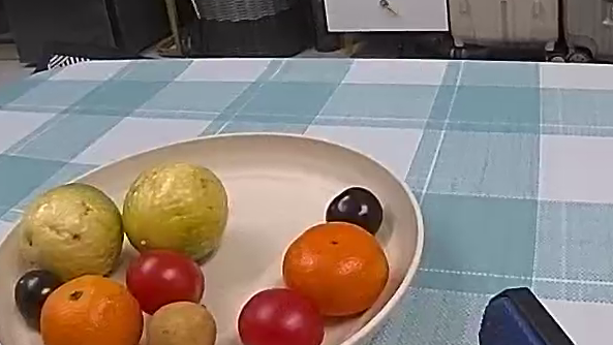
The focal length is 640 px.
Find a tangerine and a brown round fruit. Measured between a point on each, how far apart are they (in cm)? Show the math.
Tangerine: pixel (88, 321), depth ≈ 23.0 cm
Brown round fruit: pixel (180, 332), depth ≈ 23.1 cm
Offset in the image plane ≈ 3.5 cm
Depth offset = 23.1 − 23.0 = 0.1 cm
Distance = √(offset in the image plane² + depth offset²) = √(3.5² + 0.1²) = 3.5 cm
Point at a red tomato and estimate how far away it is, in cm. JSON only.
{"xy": [278, 326], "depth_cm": 22.0}
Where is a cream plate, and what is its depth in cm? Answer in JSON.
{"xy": [283, 182], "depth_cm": 35.0}
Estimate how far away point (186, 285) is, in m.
0.256
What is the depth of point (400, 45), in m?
1.822
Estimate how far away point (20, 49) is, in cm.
240.5
